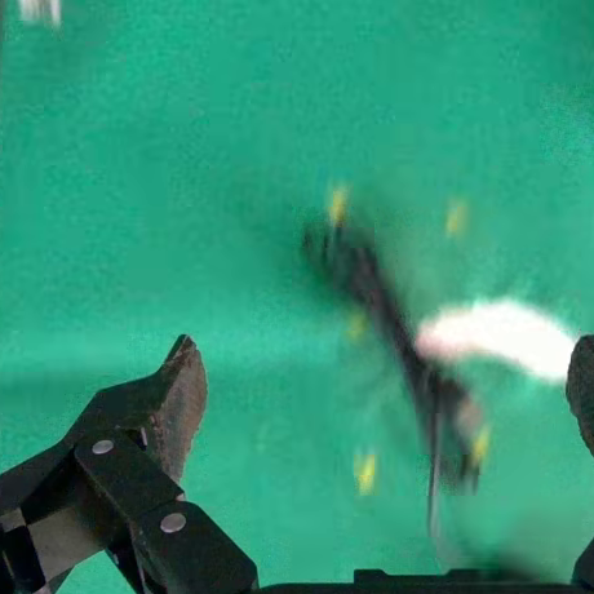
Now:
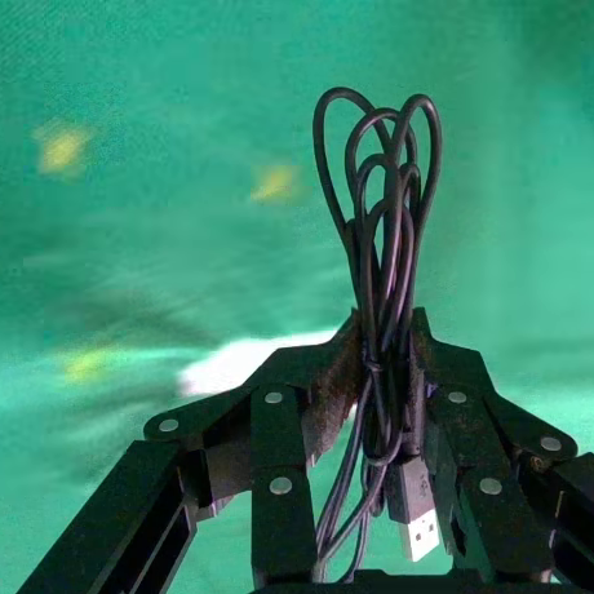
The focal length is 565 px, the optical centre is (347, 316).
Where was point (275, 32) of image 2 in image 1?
[450, 137]
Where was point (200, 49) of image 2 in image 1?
[410, 149]
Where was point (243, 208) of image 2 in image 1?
[440, 235]
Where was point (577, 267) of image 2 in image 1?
out of view
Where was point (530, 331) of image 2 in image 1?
out of view
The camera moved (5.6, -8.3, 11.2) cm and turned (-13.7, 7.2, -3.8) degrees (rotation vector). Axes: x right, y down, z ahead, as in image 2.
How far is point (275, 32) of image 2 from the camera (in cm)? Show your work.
In image 1: (450, 137)
Lens distortion: small
With the camera's turn undone = (450, 137) rotated by (13.7, -7.2, 3.8) degrees = (402, -17)
Disparity in x = 402 - 275 = 127 px
Pixels from centre = 402 - 347 = 55 px
Depth = (focal length * move right - pixels from centre * move ahead) / disparity = (565 * 5.6 - 55 * 11.2) / 127 = (3164 - 616) / 127 = 2548 / 127 = 20.1 cm
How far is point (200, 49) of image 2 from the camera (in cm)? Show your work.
In image 1: (410, 149)
Lens distortion: small
With the camera's turn undone = (410, 149) rotated by (13.7, -7.2, 3.8) degrees = (358, -8)
Disparity in x = 358 - 200 = 158 px
Pixels from centre = 358 - 347 = 11 px
Depth = (focal length * move right - pixels from centre * move ahead) / disparity = (565 * 5.6 - 11 * 11.2) / 158 = (3164 - 123.2) / 158 = 3040.8 / 158 = 19.2 cm
